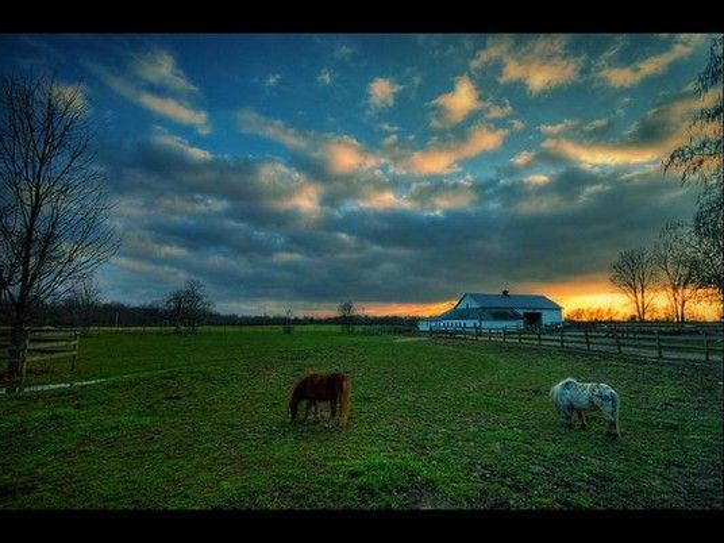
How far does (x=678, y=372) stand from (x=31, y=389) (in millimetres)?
19465

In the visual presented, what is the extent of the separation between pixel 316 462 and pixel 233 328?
235ft

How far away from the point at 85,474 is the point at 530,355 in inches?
773

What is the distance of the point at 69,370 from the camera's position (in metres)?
14.9

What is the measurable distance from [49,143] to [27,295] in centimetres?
504

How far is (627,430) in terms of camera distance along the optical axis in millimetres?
7101

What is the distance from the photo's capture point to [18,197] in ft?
41.4

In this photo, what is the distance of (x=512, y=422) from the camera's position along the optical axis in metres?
7.68

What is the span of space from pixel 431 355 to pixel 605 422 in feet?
47.0

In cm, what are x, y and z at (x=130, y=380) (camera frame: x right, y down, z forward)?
(-749, 353, 1284)

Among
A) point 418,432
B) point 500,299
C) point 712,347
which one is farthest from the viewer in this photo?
point 500,299

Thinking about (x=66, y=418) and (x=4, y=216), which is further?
(x=4, y=216)

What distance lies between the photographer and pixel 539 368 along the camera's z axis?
15806 mm

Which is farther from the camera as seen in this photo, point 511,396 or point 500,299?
point 500,299

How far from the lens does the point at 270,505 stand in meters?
4.16

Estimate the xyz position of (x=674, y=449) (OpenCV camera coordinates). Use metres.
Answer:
(4.65, 2.65, 6.11)

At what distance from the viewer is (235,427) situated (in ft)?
24.1

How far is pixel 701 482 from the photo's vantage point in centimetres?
491

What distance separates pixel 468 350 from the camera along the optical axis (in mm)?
25065

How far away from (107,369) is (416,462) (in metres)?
15.0

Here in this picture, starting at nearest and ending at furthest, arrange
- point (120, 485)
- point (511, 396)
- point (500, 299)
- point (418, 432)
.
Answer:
point (120, 485) < point (418, 432) < point (511, 396) < point (500, 299)

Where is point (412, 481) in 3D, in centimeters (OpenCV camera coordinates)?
(60, 249, 478)

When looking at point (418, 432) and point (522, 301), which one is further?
point (522, 301)
